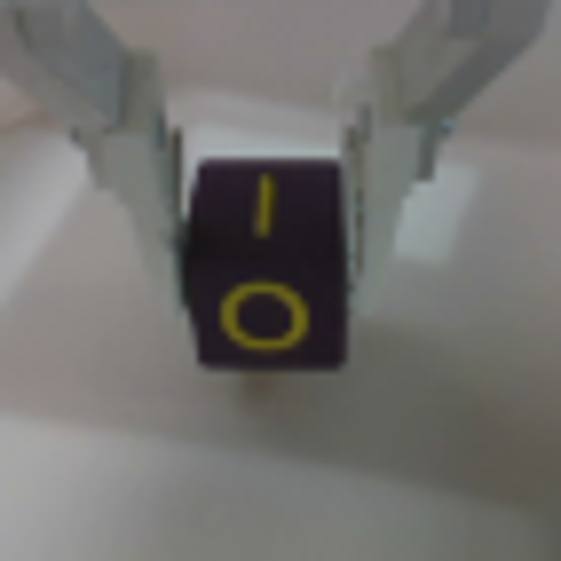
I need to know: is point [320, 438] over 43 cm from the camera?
no
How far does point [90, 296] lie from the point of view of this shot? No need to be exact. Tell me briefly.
Approximately 23 cm.
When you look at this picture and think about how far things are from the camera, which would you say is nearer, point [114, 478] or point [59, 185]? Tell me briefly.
It's point [114, 478].
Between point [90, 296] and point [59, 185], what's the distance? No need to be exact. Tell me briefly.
Looks like 5 cm.
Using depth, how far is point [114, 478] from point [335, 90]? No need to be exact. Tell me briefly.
Straight line: 16 cm.
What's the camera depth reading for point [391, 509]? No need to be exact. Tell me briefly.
The depth is 18 cm.
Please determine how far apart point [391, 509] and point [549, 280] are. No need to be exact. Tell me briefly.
About 9 cm.
